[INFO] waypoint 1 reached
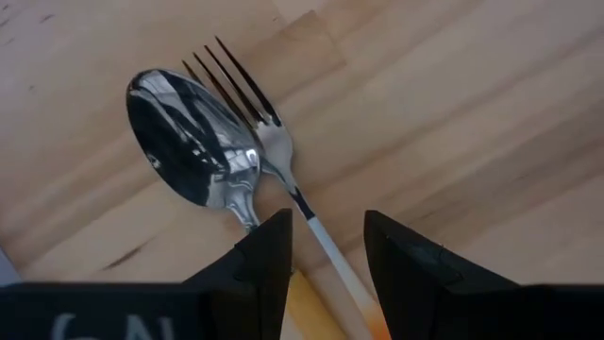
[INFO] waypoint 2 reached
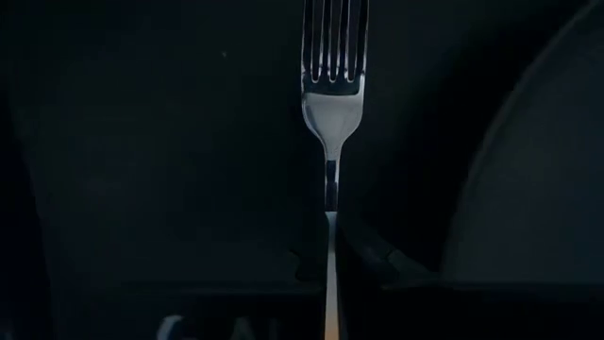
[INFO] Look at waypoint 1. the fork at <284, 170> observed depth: 119 mm.
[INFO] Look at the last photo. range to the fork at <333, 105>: 112 mm.
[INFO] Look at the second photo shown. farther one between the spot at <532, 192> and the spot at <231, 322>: The spot at <532, 192>.
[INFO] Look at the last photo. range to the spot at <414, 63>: 121 mm.
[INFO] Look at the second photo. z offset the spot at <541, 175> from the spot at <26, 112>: 24 mm.
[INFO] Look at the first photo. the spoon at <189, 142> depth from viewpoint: 113 mm.
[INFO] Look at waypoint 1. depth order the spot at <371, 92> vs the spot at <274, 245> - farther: The spot at <371, 92>.
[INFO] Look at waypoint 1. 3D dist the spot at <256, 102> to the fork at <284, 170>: 29 mm.
